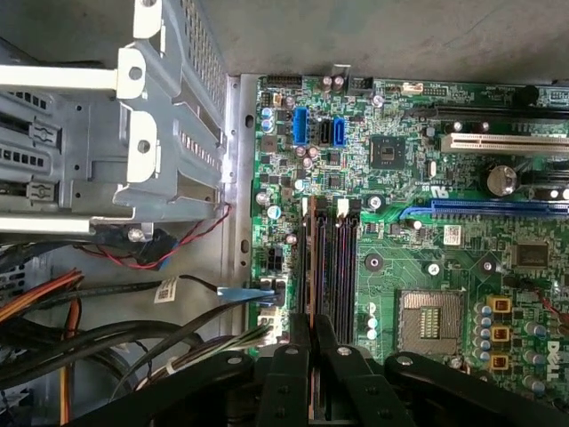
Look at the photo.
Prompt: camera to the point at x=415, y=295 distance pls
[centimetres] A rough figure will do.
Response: ~23 cm

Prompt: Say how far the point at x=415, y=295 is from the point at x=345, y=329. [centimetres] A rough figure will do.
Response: ~5 cm

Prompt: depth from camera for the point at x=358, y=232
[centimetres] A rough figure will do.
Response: ~23 cm

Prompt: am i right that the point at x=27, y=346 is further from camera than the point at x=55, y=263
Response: no

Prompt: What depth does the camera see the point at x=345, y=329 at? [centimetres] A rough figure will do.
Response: ~22 cm

